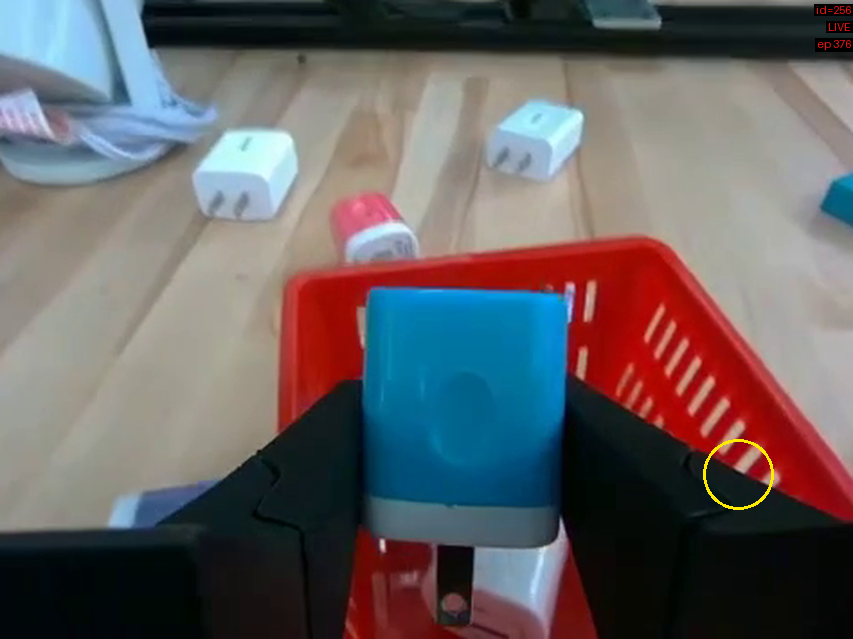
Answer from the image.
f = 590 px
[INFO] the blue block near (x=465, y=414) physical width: 3.0 cm
